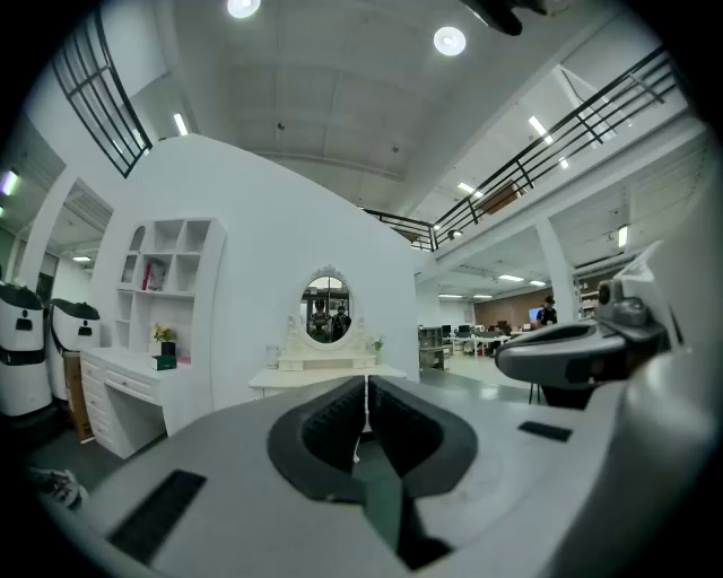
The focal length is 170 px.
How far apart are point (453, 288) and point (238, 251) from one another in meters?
6.011

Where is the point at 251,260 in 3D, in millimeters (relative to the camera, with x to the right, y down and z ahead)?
(-974, -262, 1333)

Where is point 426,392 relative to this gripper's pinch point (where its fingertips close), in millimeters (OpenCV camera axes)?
(27, 2, -30)

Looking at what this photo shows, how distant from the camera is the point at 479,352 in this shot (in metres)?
5.504

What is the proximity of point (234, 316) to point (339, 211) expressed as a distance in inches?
55.71

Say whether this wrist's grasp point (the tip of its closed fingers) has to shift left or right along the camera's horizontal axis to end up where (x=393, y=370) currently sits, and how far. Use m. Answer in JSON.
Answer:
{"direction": "right", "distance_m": 0.225}

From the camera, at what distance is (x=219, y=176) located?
136.4cm

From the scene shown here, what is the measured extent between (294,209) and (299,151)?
422.8 cm

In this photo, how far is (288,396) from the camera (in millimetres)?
75

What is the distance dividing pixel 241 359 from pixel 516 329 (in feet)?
25.880

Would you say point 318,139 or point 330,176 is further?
point 330,176

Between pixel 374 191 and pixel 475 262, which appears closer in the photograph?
pixel 475 262

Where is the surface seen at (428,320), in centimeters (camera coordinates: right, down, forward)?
(209.6, 95.3, 510.3)

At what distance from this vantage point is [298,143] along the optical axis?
3.738 meters

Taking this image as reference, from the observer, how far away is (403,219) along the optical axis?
12.557ft

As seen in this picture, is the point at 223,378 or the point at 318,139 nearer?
the point at 223,378

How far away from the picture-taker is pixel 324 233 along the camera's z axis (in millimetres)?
1584

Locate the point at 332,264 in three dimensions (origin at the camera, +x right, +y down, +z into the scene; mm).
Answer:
(-260, -223, 1479)

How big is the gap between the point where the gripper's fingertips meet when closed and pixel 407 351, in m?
1.601

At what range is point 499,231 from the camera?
7.933 ft

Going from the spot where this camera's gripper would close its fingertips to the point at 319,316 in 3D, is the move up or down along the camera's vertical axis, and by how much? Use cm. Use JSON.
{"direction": "down", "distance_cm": 17.6}

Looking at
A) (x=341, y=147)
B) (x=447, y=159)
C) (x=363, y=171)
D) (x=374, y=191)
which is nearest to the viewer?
(x=447, y=159)

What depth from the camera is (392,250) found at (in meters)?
1.785

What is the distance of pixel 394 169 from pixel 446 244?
308.6 cm

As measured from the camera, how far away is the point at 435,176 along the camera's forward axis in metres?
3.975

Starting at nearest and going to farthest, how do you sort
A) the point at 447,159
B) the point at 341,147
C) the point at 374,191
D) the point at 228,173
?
1. the point at 228,173
2. the point at 447,159
3. the point at 341,147
4. the point at 374,191

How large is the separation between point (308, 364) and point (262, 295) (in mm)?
684
